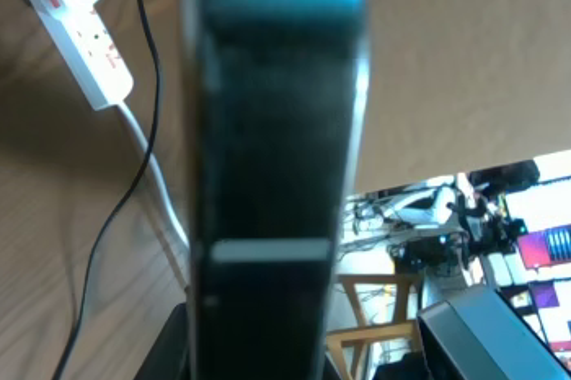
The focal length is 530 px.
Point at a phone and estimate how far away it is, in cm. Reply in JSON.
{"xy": [273, 129], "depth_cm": 5.0}
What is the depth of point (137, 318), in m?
0.55
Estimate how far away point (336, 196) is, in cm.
5.3
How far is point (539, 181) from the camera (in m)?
2.71
